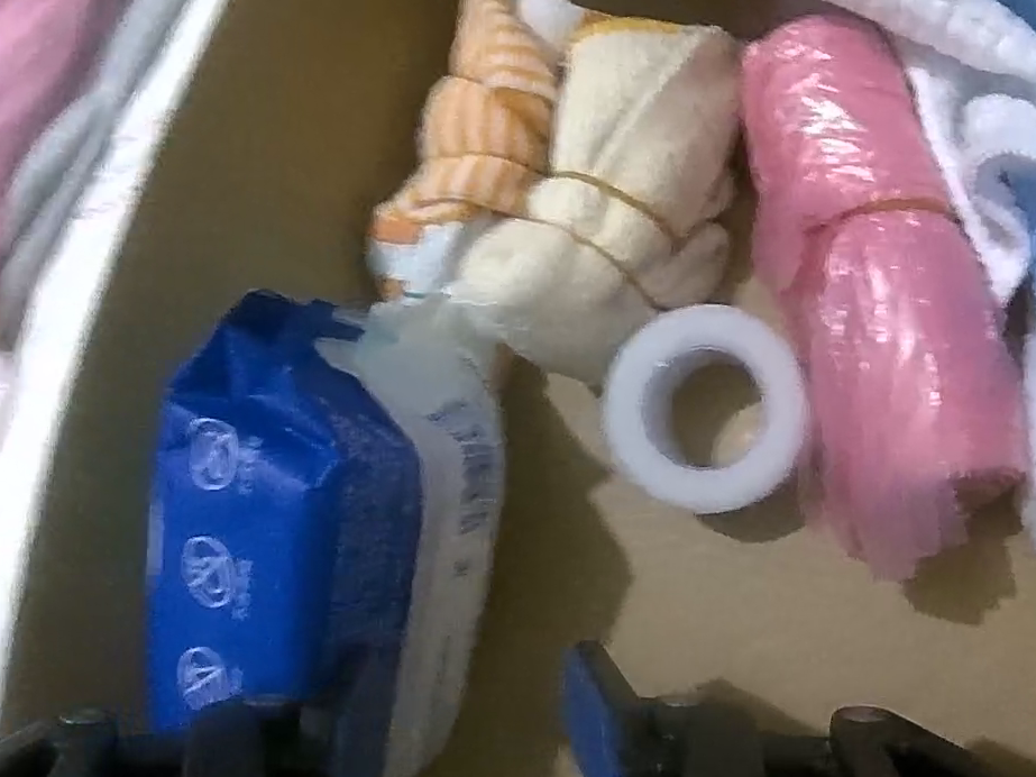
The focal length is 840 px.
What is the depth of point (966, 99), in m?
0.15
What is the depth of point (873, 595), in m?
0.17
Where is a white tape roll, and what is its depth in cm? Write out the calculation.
Pixel: (681, 340)
Edges: (689, 307), (719, 512)
Size in the image = sqrt((719 - 689)**2 + (512 - 307)**2) = 207 px
Physical size ~ 4.6 cm
Depth = focal length * physical size / size in the image = 840 * 4.6 / 207 = 18.7 cm
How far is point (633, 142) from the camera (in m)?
0.18
